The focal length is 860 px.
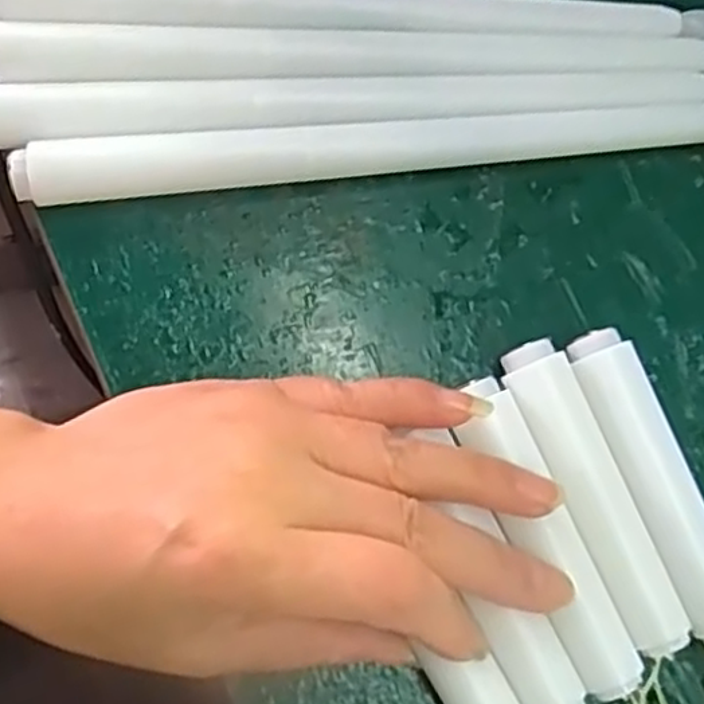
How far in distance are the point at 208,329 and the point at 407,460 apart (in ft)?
0.254

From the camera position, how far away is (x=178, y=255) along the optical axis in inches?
10.34

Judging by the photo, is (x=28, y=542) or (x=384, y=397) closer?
(x=28, y=542)

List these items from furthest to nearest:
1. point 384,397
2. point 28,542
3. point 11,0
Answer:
point 11,0
point 384,397
point 28,542

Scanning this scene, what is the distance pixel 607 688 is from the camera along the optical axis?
9.04 inches

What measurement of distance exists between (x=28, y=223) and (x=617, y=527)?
195 mm

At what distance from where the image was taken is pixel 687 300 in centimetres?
27.0

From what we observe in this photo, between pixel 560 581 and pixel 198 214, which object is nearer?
pixel 560 581

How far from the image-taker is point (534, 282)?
0.268 meters

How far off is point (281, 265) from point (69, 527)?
10.1 centimetres

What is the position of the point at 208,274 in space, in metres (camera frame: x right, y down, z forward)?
(-0.044, -0.024, 0.262)

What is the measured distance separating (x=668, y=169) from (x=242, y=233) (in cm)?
13.9

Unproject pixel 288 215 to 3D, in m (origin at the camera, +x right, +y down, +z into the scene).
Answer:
(-0.020, -0.043, 0.268)

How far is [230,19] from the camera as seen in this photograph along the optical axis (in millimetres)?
264

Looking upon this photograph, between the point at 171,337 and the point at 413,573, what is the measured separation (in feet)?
0.345

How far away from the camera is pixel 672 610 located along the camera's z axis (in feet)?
0.779

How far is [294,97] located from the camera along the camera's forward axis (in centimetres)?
26.3

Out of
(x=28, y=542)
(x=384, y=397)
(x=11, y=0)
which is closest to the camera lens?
(x=28, y=542)

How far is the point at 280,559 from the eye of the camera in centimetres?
19.0

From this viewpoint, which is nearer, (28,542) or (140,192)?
(28,542)

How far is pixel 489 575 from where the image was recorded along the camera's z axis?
219 mm

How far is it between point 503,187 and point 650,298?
57 millimetres

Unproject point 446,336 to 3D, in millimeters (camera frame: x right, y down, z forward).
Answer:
(29, -5, 262)
